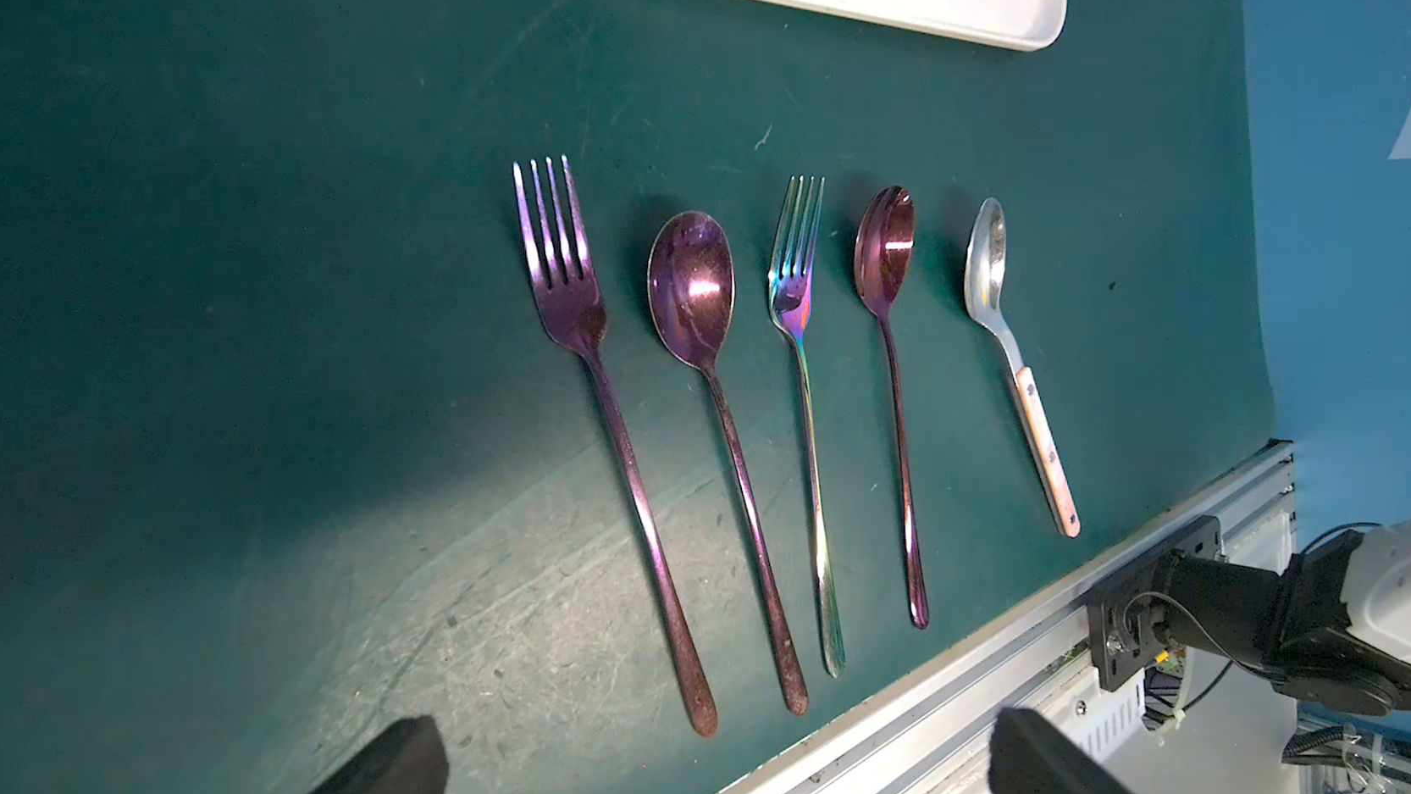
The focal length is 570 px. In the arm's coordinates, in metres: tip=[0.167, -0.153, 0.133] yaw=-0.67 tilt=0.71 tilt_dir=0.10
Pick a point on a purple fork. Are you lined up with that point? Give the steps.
Purple fork: at (561, 269)
Spot straight below the gripper: (535, 532)
Gap right in the picture ≈ 0.008 m
Gap up in the picture ≈ 0.087 m
Picture right, in the arm's axes = (cos(yaw), sin(yaw)) = (cos(-0.67), sin(-0.67)) = (0.784, -0.621)
Picture up, in the arm's axes = (-sin(yaw), cos(yaw)) = (0.621, 0.784)
Move = gap right × picture right + gap up × picture up = 0.008 × (0.784, -0.621) + 0.087 × (0.621, 0.784) = (0.060, 0.063) m
Target = tip + move = (0.167, -0.153) + (0.060, 0.063) = (0.227, -0.090) m
Length of the move = √(0.060² + 0.063²) = 0.087 m
Lined up (within 0.02 m)? 0.087 ≥ 0.02, so no
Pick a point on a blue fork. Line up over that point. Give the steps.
Blue fork: at (805, 198)
Spot straight below the gripper: (535, 532)
Gap right in the picture ≈ 0.117 m
Gap up in the picture ≈ 0.126 m
Picture right, in the arm's axes = (cos(yaw), sin(yaw)) = (cos(-0.67), sin(-0.67)) = (0.784, -0.621)
Picture up, in the arm's axes = (-sin(yaw), cos(yaw)) = (0.621, 0.784)
Move = gap right × picture right + gap up × picture up = 0.117 × (0.784, -0.621) + 0.126 × (0.621, 0.784) = (0.170, 0.026) m
Target = tip + move = (0.167, -0.153) + (0.170, 0.026) = (0.337, -0.127) m
Length of the move = √(0.170² + 0.026²) = 0.172 m
Lined up before moving (within 0.02 m)? 0.172 ≥ 0.02, so no
